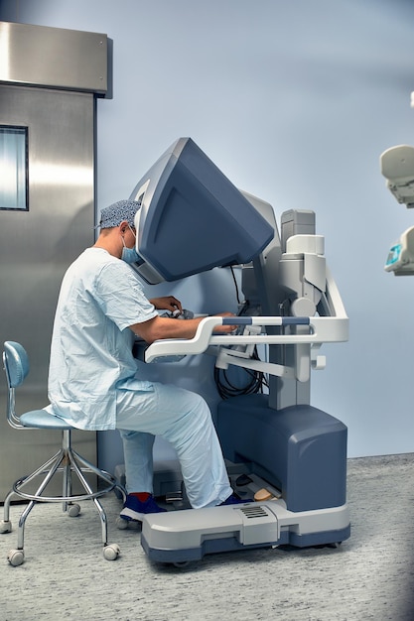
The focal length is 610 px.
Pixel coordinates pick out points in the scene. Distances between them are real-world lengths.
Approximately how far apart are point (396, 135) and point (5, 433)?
2.72 metres

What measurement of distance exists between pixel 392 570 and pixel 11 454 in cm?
180

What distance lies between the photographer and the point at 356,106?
3.51 meters

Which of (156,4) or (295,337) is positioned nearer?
(295,337)

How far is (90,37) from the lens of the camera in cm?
293

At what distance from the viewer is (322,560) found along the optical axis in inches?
92.7

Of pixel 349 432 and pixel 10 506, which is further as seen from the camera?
pixel 349 432

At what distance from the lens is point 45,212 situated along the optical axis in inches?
117

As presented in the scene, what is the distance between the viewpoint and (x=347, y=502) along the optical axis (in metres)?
2.99

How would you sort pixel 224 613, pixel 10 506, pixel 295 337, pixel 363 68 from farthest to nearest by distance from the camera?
pixel 363 68, pixel 10 506, pixel 295 337, pixel 224 613

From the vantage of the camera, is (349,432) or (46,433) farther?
(349,432)

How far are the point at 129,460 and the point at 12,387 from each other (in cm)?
62

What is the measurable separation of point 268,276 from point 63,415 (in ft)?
3.43

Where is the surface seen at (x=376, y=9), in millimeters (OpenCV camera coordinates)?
(980, -1740, 3531)

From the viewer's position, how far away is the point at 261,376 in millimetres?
3266

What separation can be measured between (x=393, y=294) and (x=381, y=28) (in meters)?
1.55

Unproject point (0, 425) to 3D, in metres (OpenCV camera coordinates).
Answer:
(-1.00, 0.55, 2.95)

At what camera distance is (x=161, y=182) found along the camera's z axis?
2283 millimetres

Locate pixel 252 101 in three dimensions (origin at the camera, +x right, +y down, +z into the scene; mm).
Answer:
(247, -1131, 3311)

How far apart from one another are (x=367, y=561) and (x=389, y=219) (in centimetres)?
202

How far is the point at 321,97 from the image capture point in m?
3.44

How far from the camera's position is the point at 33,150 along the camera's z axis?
2941mm

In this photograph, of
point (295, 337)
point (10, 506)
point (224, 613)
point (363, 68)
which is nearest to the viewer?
point (224, 613)
